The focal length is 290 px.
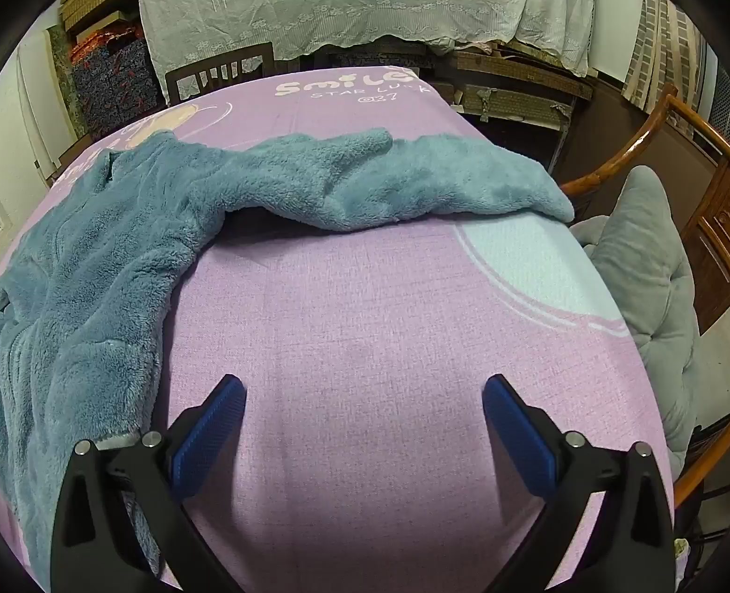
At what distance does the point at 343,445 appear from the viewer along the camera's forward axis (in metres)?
0.094

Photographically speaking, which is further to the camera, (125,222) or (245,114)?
(245,114)

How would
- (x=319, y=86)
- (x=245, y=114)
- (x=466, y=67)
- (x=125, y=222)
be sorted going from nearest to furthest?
(x=125, y=222)
(x=245, y=114)
(x=319, y=86)
(x=466, y=67)

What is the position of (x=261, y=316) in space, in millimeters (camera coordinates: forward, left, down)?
(128, 48, 9)

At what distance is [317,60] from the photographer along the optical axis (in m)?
0.806

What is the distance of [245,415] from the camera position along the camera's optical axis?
0.331 feet

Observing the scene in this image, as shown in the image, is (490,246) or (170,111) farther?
(170,111)

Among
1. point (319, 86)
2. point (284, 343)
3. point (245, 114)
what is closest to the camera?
point (284, 343)

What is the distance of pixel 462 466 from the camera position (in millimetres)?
87

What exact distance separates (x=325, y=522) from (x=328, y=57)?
1225 millimetres

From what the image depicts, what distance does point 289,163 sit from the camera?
0.146 metres

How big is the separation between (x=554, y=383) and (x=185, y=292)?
191mm

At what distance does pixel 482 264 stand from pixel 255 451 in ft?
0.456

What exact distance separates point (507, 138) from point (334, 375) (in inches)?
56.42

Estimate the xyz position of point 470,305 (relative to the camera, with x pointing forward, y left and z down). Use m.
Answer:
(0.129, -0.050, 0.004)

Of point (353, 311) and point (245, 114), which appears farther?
point (245, 114)

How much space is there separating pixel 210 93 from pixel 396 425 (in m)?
0.662

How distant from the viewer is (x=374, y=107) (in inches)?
11.99

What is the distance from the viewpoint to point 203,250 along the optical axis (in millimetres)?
156

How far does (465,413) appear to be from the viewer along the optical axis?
0.327ft

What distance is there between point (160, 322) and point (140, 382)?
35 millimetres

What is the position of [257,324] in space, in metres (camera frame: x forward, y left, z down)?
(0.126, 0.050, 0.013)

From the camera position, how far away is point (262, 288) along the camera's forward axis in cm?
13.8
